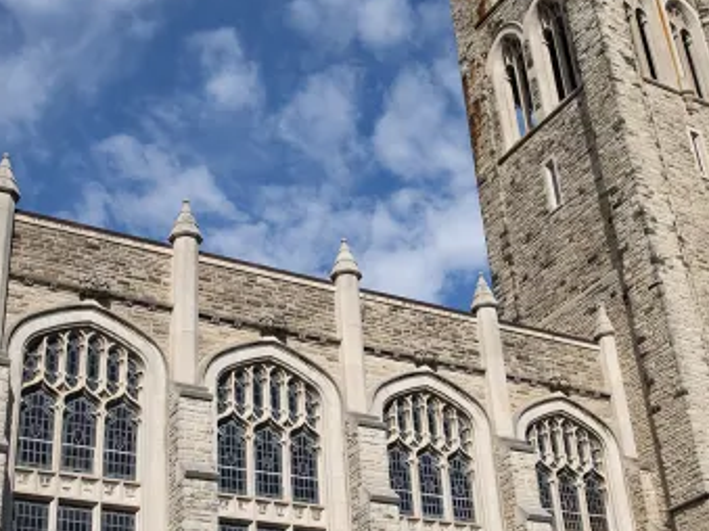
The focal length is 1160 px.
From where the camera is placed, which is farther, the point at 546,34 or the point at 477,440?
the point at 546,34

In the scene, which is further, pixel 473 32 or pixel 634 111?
pixel 473 32

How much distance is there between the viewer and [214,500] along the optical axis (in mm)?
21529

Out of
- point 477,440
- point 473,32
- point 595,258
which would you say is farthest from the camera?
point 473,32

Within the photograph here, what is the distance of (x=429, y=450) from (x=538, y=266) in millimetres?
10299

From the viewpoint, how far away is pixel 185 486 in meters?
21.3

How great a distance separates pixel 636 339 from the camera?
1157 inches

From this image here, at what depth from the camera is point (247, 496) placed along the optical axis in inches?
889

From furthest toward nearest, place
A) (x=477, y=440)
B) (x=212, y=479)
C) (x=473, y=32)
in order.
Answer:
(x=473, y=32), (x=477, y=440), (x=212, y=479)

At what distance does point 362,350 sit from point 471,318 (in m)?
3.71

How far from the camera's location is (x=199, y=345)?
919 inches

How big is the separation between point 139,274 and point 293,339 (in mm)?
3551

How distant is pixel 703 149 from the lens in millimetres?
33737

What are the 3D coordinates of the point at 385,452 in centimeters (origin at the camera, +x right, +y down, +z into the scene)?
(67, 387, 2425)

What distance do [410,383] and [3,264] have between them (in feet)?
30.1

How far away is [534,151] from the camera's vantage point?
36.0 meters

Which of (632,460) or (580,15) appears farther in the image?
(580,15)

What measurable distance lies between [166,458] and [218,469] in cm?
107

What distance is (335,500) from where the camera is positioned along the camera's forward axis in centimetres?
2359

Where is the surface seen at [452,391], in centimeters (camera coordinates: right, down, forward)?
(225, 287, 2645)

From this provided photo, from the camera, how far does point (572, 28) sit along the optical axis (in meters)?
34.5

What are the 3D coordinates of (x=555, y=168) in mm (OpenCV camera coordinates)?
(6086, -2943, 34795)

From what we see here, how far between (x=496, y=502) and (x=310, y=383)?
507 centimetres
